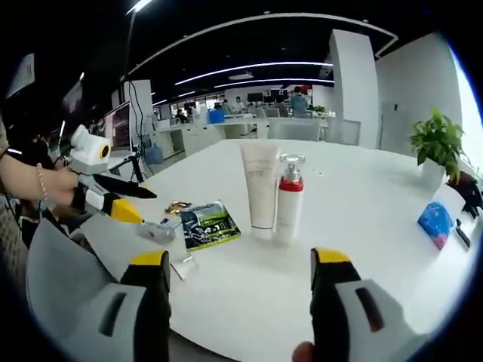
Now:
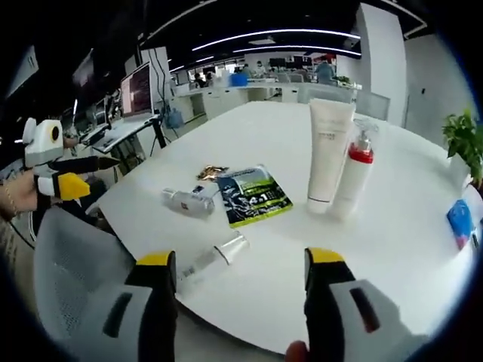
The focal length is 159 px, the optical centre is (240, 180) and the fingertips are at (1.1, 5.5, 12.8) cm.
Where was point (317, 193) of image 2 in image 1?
[258, 222]
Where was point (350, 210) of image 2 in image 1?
[291, 234]
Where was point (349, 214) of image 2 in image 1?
[292, 238]
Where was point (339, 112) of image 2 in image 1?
[265, 152]
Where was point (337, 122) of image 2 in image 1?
[264, 161]
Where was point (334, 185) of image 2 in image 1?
[273, 214]
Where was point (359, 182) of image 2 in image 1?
[293, 210]
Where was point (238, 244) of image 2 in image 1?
[190, 264]
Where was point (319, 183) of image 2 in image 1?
[257, 213]
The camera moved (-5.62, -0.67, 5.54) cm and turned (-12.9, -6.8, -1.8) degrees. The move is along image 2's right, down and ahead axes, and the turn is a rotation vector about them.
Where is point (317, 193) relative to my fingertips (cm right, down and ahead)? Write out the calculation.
In image 1: (258, 222)
Lens distortion: too large to triangulate
Depth ≈ 22.9 cm
Right of the camera ≈ 12.2 cm
Down from the camera ≈ 2.0 cm
Offset = (right, down, depth) − fingertips = (12.2, 2.0, 22.9) − (1.1, 5.5, 12.8) = (11.1, -3.5, 10.1) cm
Between the fingers? no
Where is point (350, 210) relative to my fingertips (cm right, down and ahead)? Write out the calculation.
In image 1: (291, 234)
Lens distortion: too large to triangulate
Depth ≈ 21.3 cm
Right of the camera ≈ 18.2 cm
Down from the camera ≈ 4.9 cm
Offset = (right, down, depth) − fingertips = (18.2, 4.9, 21.3) − (1.1, 5.5, 12.8) = (17.1, -0.6, 8.5) cm
Between the fingers? no
